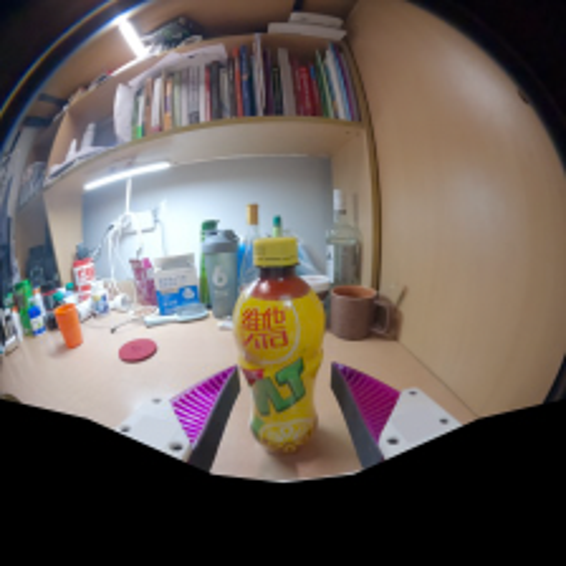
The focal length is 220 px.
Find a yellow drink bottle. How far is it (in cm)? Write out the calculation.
Location: (279, 355)
Edge pixels: (238, 343), (322, 343)
Apparent span = 322 − 238 = 84 px
Actual span ≈ 5.4 cm
Distance from the camera = focal length × actual span ÷ apparent span = 220 × 5.4 ÷ 84 = 14.1 cm
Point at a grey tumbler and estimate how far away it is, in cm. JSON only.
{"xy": [221, 269], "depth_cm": 50.4}
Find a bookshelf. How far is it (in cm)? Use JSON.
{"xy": [228, 102], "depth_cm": 37.5}
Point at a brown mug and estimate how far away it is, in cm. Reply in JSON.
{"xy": [357, 312], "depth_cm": 40.1}
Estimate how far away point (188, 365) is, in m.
0.33
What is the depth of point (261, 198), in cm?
75.5
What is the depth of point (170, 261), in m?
0.55
